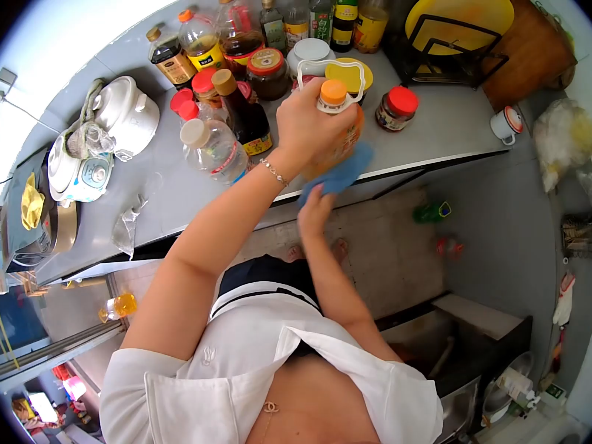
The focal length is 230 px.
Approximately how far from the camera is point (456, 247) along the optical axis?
38.31 inches

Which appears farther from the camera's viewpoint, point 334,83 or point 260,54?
point 260,54

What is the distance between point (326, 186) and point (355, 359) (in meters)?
0.294

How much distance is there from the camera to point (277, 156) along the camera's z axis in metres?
0.262

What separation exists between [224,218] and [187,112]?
8.89 inches

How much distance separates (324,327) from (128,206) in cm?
64.6

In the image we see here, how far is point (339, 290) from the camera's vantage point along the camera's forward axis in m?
0.380

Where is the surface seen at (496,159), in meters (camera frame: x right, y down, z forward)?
(0.792, -0.258, 0.618)

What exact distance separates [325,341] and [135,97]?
2.160ft

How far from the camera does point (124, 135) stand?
452 millimetres

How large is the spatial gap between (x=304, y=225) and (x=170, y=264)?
0.249 m

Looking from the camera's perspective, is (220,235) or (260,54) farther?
(260,54)

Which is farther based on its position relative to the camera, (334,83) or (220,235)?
(220,235)

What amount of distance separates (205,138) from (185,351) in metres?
0.261

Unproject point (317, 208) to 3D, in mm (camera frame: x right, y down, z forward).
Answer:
(38, -25, 412)

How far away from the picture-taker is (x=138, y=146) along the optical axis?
1.729ft

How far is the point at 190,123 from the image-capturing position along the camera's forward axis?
0.267 m

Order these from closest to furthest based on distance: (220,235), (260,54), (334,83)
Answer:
1. (334,83)
2. (220,235)
3. (260,54)

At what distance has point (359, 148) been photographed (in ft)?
1.400

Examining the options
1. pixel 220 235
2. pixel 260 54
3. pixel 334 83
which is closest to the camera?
pixel 334 83

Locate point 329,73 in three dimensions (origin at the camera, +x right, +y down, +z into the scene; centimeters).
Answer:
(6.7, -31.4, 40.5)

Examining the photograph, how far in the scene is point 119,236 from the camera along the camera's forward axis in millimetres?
550

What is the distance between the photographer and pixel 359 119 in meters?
0.279
